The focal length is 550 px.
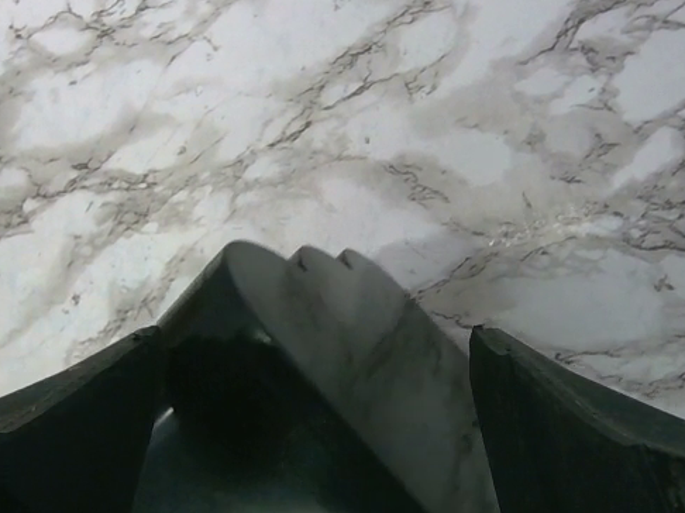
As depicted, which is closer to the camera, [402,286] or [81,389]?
[81,389]

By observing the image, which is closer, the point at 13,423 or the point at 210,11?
the point at 13,423

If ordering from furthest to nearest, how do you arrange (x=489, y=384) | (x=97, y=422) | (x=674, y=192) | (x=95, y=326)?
1. (x=95, y=326)
2. (x=674, y=192)
3. (x=489, y=384)
4. (x=97, y=422)

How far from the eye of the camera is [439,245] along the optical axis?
0.311m

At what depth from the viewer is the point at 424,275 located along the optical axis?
0.313m

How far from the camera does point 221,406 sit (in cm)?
13.8

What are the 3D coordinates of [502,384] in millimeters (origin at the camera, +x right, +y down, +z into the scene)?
(35, 28, 122)

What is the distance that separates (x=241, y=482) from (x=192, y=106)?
0.283m

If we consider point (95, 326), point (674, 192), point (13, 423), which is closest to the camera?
point (13, 423)

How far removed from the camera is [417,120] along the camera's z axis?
0.316m

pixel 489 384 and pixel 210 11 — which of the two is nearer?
pixel 489 384

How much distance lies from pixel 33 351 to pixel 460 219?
1.039ft

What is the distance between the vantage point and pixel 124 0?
37.6 centimetres

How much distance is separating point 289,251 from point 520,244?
0.134 m

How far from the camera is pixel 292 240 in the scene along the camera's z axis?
337 millimetres

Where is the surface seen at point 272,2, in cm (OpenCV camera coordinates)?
(-4.3, -15.7, 34.3)

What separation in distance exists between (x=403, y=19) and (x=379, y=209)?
11.0 cm

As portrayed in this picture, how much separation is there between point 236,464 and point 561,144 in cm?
24.0

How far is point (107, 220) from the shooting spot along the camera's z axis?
37.8 cm

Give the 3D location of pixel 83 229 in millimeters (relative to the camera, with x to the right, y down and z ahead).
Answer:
(-181, -19, 384)

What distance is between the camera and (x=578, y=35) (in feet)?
0.955

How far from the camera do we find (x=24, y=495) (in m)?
0.081
